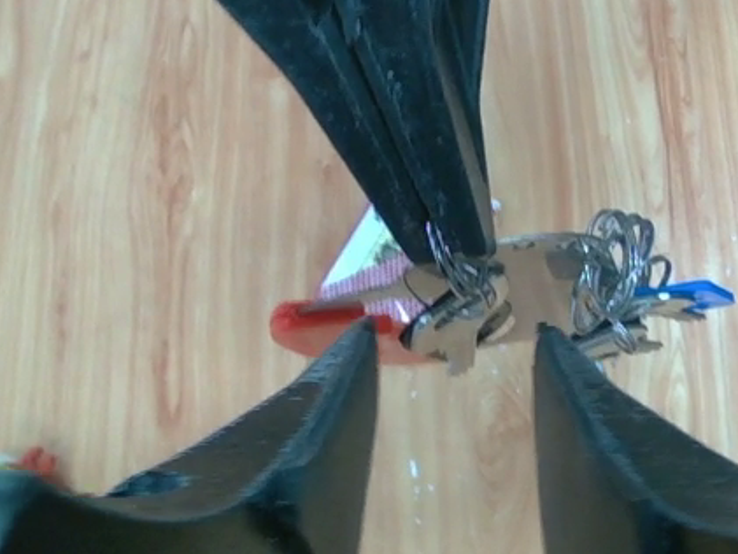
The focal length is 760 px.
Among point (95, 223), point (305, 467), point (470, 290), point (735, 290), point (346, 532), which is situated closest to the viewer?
point (305, 467)

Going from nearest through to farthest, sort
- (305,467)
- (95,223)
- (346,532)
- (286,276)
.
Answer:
(305,467) < (346,532) < (286,276) < (95,223)

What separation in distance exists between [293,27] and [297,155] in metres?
0.36

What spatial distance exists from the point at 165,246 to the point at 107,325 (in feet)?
0.20

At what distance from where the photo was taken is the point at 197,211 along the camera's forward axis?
0.48 metres

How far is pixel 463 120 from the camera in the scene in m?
0.12

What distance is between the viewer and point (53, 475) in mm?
477

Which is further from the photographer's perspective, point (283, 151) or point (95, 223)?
point (95, 223)

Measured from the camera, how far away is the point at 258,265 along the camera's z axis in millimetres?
458

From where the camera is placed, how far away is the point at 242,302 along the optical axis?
1.498 feet

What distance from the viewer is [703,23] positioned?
38.9 centimetres

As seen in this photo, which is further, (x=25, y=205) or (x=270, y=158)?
(x=25, y=205)

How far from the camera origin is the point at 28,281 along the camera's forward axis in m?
0.52

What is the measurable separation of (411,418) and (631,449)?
324mm

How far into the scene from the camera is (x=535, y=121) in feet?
1.35

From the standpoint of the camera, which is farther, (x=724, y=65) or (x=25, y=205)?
(x=25, y=205)

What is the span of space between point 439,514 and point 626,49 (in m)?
0.27

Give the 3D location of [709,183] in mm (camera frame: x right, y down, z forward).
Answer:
(176, -48, 371)

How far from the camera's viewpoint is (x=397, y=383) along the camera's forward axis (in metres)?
0.41

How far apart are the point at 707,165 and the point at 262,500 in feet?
1.19

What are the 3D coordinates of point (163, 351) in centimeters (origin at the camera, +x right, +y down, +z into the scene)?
(-12.0, 4.4, 46.9)

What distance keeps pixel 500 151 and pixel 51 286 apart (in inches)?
11.77

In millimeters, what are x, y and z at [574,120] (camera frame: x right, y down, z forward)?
(113, -86, 405)
